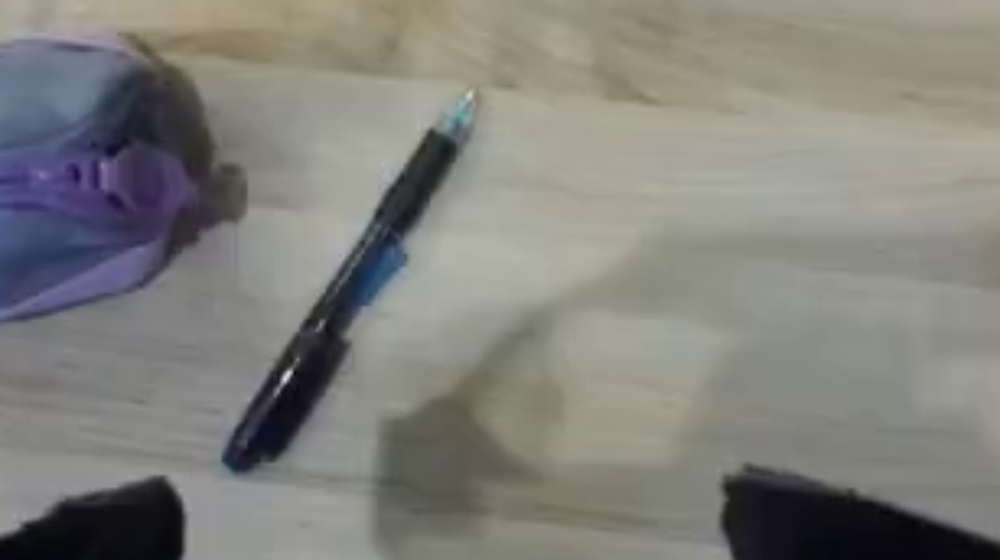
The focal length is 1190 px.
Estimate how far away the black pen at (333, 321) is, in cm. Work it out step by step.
Actual span ≈ 14.2 cm
Endpoints: (241, 470), (476, 94)
Span in the image = √((476 − 241)² + (470 − 94)²) = 443 px
Depth = focal length × actual span / span in the image = 1190 × 14.2 / 443 = 38.1 cm
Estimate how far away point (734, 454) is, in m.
0.379
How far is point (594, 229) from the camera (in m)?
0.379
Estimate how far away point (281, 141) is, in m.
0.388
